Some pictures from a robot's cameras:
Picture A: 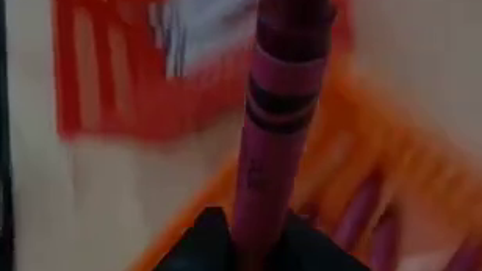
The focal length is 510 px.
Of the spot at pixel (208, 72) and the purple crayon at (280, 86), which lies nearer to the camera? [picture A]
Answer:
the purple crayon at (280, 86)
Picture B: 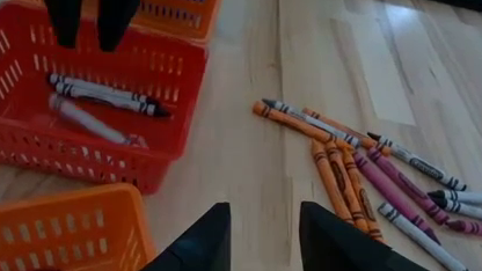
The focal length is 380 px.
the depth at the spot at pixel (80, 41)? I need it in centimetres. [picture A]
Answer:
28.0 centimeters
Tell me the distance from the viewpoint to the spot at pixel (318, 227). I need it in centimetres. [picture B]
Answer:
8.7 centimeters
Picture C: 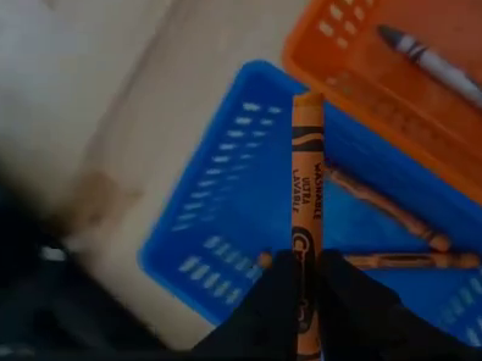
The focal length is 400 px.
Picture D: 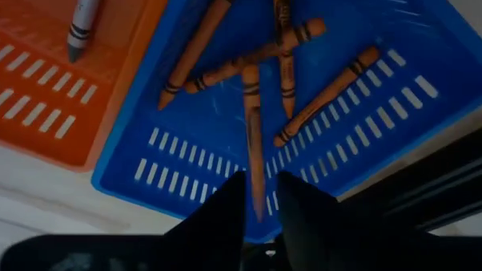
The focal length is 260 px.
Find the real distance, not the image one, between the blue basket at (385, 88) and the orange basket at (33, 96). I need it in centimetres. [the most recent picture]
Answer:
18.8 centimeters
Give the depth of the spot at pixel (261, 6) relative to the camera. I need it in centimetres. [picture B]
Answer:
46.5 centimeters
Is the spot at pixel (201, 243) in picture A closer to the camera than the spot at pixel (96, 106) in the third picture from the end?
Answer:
yes
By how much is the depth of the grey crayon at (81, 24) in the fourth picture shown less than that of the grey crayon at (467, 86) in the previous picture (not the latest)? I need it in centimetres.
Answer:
4.2 centimeters
